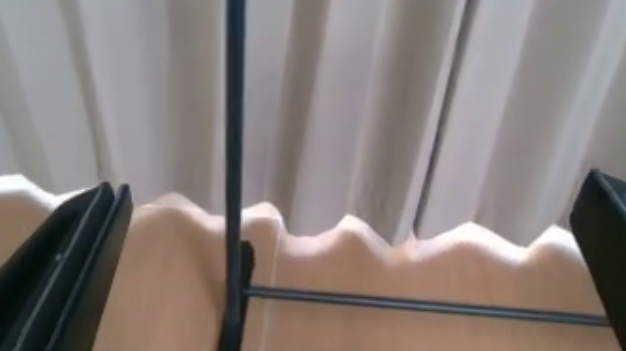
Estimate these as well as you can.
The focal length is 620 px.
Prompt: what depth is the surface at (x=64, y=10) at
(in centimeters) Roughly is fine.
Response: approx. 102 centimeters

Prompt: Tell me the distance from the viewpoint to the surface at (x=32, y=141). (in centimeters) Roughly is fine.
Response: approx. 123 centimeters

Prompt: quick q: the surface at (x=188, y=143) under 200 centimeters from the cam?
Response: yes

